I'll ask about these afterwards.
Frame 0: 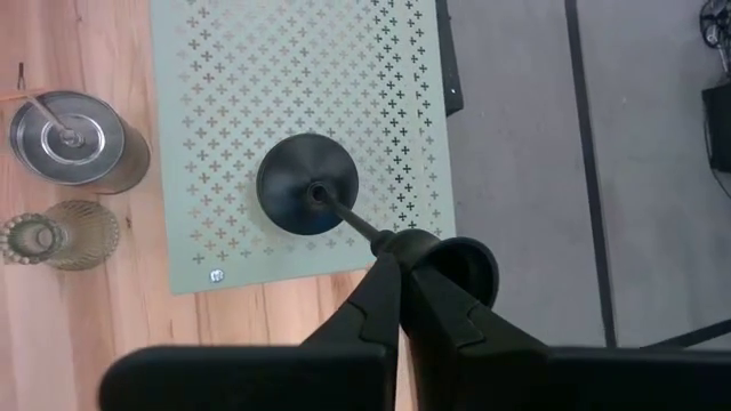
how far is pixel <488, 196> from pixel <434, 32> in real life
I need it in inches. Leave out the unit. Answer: 47.8
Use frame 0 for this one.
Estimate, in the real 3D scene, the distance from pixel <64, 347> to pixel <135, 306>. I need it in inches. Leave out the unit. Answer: 2.6
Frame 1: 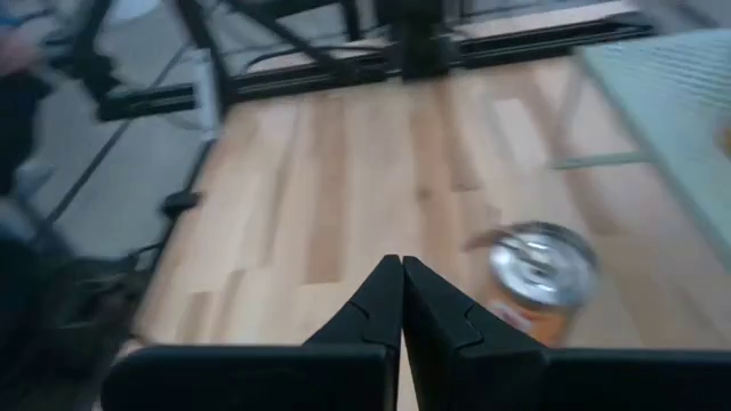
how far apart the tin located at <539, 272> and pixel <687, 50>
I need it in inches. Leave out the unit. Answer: 9.7
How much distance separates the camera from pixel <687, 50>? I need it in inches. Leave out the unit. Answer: 12.7
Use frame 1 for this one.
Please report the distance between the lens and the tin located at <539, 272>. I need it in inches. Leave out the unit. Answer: 10.7
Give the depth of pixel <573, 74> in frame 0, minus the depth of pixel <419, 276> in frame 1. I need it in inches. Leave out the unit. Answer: 62.3
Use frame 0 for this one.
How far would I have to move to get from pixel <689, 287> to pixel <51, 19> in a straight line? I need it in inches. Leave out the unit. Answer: 97.2
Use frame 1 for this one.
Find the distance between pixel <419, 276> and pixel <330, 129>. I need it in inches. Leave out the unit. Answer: 20.8
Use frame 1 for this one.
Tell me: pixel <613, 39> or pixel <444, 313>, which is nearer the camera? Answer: pixel <444, 313>
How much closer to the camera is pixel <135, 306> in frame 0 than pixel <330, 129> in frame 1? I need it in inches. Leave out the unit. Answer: 8.6
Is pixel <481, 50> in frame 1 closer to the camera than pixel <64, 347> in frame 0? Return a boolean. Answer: false
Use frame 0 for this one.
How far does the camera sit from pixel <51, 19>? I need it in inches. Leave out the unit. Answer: 14.3
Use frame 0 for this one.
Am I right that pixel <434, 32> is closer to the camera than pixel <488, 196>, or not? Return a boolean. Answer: true
